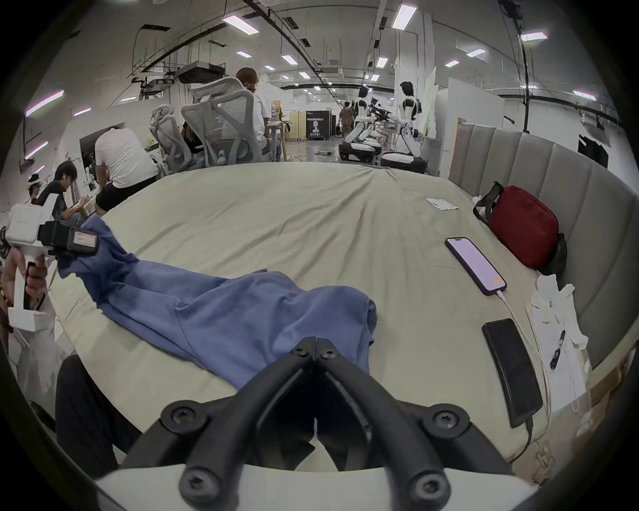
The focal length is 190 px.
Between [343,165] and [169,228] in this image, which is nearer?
[169,228]

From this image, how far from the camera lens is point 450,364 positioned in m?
0.165

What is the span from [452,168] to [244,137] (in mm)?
1271

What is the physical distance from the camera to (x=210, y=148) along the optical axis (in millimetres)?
1020

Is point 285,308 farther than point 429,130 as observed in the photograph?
No

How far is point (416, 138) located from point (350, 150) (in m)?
1.291

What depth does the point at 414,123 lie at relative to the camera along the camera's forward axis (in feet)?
7.102

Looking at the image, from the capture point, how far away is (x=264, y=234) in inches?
14.50

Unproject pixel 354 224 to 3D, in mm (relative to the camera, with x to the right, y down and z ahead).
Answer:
(75, -67, 404)

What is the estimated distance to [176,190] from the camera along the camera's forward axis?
0.689 m

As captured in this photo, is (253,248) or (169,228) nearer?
(253,248)

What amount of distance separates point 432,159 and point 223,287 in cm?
356.5

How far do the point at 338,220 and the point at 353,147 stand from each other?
341.4 centimetres

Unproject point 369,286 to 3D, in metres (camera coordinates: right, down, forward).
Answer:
(0.072, 0.044, 0.266)

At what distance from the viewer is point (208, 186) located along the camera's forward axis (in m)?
0.671

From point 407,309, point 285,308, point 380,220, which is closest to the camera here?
point 285,308

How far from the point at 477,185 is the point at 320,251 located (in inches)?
31.41

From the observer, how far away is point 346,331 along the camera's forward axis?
153 mm

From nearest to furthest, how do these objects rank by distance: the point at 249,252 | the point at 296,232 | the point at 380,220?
the point at 249,252 → the point at 296,232 → the point at 380,220

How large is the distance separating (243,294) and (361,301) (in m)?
0.124

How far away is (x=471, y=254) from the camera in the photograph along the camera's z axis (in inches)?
12.42

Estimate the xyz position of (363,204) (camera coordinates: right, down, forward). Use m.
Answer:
(0.118, -0.140, 0.494)

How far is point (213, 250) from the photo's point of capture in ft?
1.066
